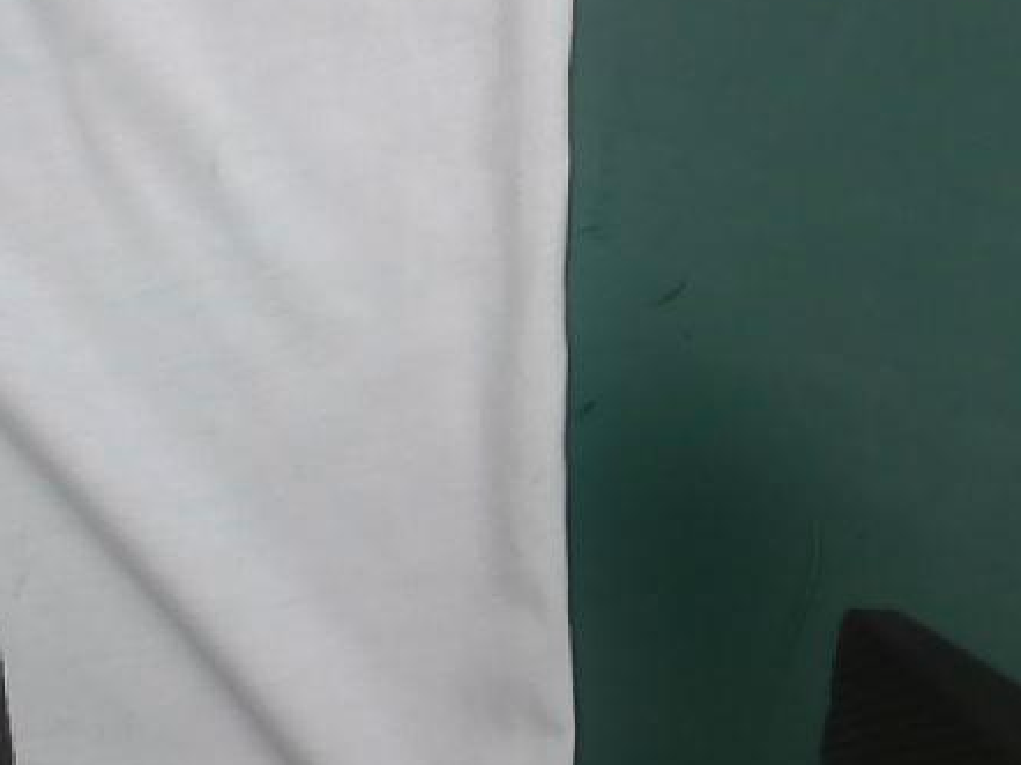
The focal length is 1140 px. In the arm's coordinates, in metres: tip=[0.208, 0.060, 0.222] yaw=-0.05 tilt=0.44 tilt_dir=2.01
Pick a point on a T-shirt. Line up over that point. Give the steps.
T-shirt: at (114, 232)
Where the gripper would land: (535, 548)
Offset right in the image: about -0.103 m
Offset up in the image: about 0.073 m
Image right, in the arm's axes = (cos(yaw), sin(yaw)) = (cos(-0.05), sin(-0.05)) = (0.999, -0.050)
Image up, in the arm's axes = (-sin(yaw), cos(yaw)) = (0.050, 0.999)
Move = offset right * image right + offset up * image up = -0.103 * (0.999, -0.050) + 0.073 * (0.050, 0.999) = (-0.099, 0.078) m
Goal = tip + move = (0.208, 0.060) + (-0.099, 0.078) = (0.109, 0.138) m
Length of the move = sqrt((-0.099)^2 + 0.078^2) = 0.126 m
Lined up before moving (within 0.02 m)? 0.126 >= 0.02, so no
